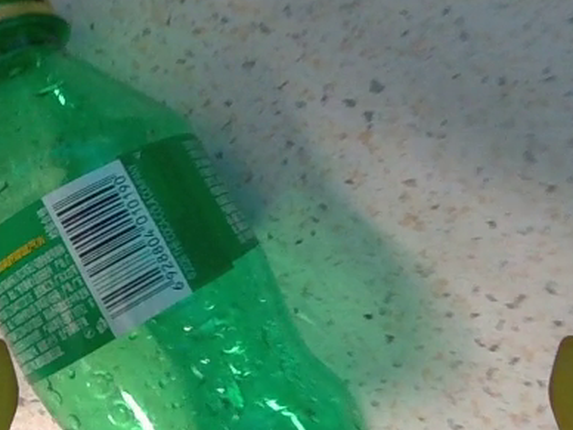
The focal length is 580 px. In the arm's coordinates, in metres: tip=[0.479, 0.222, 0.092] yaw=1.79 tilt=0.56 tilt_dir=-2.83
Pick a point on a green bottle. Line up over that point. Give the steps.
Green bottle: at (152, 294)
Going straight down, the gripper lands at: (289, 323)
Gap right in the picture ≈ -0.026 m
Gap up in the picture ≈ 0.009 m
Picture right, in the arm's axes = (cos(yaw), sin(yaw)) = (cos(1.79), sin(1.79)) = (-0.217, 0.976)
Picture up, in the arm's axes = (-sin(yaw), cos(yaw)) = (-0.976, -0.217)
Move = gap right * picture right + gap up * picture up = -0.026 * (-0.217, 0.976) + 0.009 * (-0.976, -0.217) = (-0.003, -0.027) m
New position = tip + move = (0.479, 0.222) + (-0.003, -0.027) = (0.476, 0.195) m
Distance to move = sqrt((-0.003)^2 + (-0.027)^2) = 0.027 m
Already lined up (within 0.02 m)? 0.027 >= 0.02, so no
